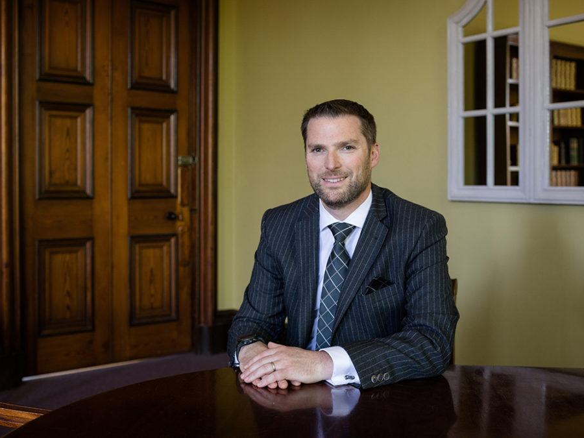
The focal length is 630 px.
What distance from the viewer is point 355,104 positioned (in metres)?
1.89

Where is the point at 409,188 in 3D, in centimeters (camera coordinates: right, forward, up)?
(63, 335, 16)

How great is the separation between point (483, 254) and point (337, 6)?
69.6 inches

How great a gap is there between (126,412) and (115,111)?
10.5 feet

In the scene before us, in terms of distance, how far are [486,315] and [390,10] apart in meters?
1.69

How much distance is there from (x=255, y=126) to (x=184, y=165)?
567mm

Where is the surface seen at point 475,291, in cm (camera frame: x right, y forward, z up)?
(89, 304, -35)

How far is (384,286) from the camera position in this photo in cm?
178

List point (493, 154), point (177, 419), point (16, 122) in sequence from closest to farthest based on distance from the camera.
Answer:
1. point (177, 419)
2. point (493, 154)
3. point (16, 122)

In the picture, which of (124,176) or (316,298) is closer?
(316,298)

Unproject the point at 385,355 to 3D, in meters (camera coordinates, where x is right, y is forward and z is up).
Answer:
(0.21, 1.44, -0.31)

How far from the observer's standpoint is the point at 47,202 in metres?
3.87

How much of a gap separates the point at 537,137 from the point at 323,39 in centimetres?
165

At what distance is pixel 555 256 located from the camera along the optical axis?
106 inches

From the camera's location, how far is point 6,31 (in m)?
3.62

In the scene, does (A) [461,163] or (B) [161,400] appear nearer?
(B) [161,400]

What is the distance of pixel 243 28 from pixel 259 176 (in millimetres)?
1080

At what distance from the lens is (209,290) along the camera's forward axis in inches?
175

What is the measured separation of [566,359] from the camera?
271cm

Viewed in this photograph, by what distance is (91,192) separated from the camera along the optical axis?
4002 mm

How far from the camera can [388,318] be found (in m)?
1.80

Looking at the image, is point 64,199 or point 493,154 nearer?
point 493,154

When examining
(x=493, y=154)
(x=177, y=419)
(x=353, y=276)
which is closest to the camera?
(x=177, y=419)
